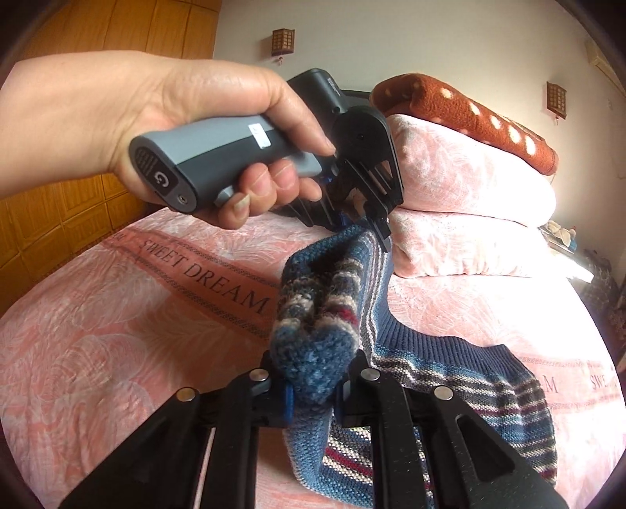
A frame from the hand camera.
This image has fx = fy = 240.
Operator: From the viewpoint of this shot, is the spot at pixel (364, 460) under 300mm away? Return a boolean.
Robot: true
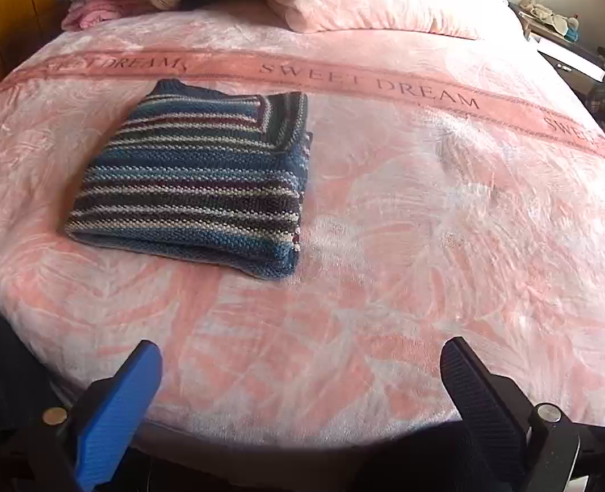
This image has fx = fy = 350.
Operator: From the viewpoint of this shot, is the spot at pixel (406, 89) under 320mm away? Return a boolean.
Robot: false
